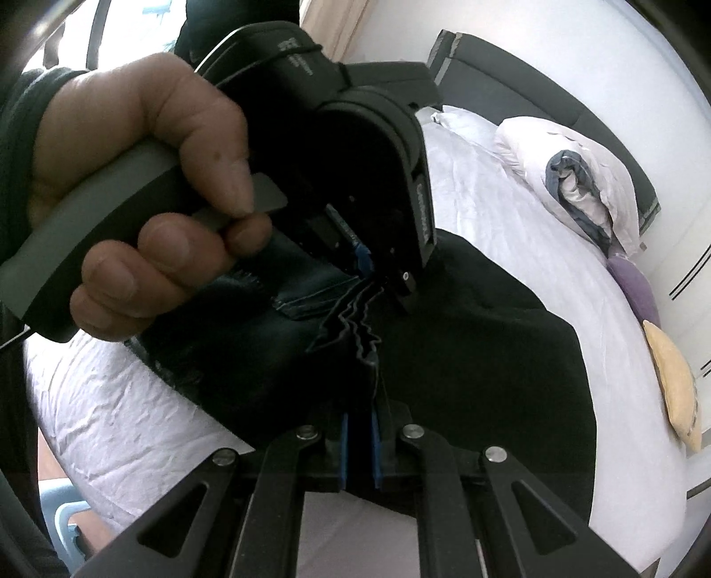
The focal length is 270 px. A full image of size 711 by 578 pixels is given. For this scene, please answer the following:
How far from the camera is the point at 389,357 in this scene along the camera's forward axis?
15.3 cm

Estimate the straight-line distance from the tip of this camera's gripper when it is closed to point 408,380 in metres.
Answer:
0.035

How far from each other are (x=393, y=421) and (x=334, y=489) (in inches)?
1.27

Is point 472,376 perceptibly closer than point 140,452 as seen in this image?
No

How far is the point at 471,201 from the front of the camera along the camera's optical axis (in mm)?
442

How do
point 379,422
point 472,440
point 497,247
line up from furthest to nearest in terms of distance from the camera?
point 497,247 → point 472,440 → point 379,422

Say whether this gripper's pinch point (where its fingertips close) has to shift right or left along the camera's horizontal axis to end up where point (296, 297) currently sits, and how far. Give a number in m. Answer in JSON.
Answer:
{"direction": "left", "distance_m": 0.036}

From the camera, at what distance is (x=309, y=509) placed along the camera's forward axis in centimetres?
10.5

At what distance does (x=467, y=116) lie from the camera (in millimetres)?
1094

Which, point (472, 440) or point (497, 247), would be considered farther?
point (497, 247)

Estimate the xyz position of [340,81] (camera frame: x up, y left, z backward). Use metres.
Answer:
(0.067, 0.004, -0.060)

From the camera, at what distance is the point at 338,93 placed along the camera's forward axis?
60 millimetres

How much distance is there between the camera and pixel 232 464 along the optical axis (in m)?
0.065

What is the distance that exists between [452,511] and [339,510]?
8.7 centimetres

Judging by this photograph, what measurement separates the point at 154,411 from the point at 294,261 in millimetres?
130

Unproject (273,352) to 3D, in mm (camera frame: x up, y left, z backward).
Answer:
(-22, 41, -137)

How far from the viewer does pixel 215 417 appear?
11.1cm

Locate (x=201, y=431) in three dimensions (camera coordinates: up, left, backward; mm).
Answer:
(-60, 75, -109)

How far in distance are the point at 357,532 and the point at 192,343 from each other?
13.1 cm

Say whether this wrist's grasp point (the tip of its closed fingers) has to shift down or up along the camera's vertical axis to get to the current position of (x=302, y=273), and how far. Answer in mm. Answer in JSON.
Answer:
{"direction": "up", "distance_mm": 60}

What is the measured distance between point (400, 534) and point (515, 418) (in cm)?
10.0

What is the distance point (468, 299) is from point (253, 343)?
155mm

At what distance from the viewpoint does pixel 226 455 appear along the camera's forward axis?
0.224 feet

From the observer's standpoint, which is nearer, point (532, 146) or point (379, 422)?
point (379, 422)

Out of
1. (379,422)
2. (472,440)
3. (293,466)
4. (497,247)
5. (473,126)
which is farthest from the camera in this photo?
(473,126)

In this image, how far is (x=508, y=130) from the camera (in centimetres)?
85.8

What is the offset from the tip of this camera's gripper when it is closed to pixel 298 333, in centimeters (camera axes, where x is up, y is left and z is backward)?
(2.3, 3.1, -1.8)
